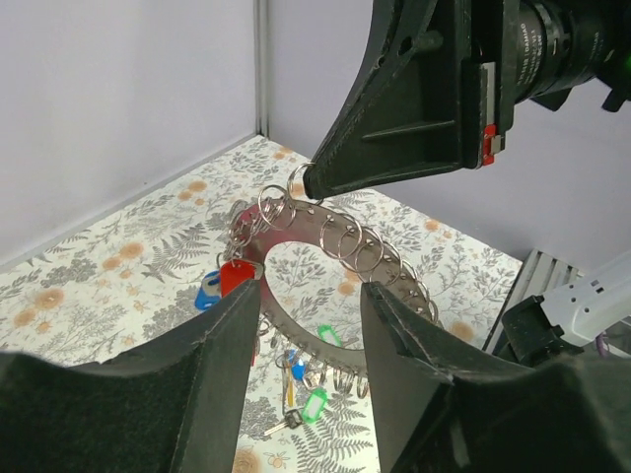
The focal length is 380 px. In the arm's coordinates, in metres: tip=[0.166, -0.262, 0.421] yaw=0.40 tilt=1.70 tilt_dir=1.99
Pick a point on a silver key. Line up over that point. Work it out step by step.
Silver key: pixel (292, 421)
Going straight down, the gripper lands: below the image
Gap right in the image: about 0.011 m
Gap up in the image: about 0.114 m
Image right, in the arm's axes = (cos(yaw), sin(yaw)) = (cos(0.40), sin(0.40)) = (0.921, 0.389)
Image up, in the arm's axes = (-sin(yaw), cos(yaw)) = (-0.389, 0.921)
Move = gap right * image right + gap up * image up = 0.011 * (0.921, 0.389) + 0.114 * (-0.389, 0.921) = (-0.034, 0.109) m
Goal = tip + move = (0.166, -0.262) + (-0.034, 0.109) = (0.132, -0.153) m
Distance to move = sqrt((-0.034)^2 + 0.109^2) = 0.114 m
Lined up before the move (within 0.02 m)? 0.114 >= 0.02, so no
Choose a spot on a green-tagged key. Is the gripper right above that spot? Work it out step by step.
Green-tagged key: pixel (312, 411)
Going straight down, the gripper lands: below the image
Gap right in the image: about 0.037 m
Gap up in the image: about 0.127 m
Image right, in the arm's axes = (cos(yaw), sin(yaw)) = (cos(0.40), sin(0.40)) = (0.921, 0.389)
Image up, in the arm's axes = (-sin(yaw), cos(yaw)) = (-0.389, 0.921)
Move = gap right * image right + gap up * image up = 0.037 * (0.921, 0.389) + 0.127 * (-0.389, 0.921) = (-0.015, 0.131) m
Goal = tip + move = (0.166, -0.262) + (-0.015, 0.131) = (0.151, -0.131) m
Distance to move = sqrt((-0.015)^2 + 0.131^2) = 0.132 m
Lined up (within 0.02 m)? 0.132 >= 0.02, so no
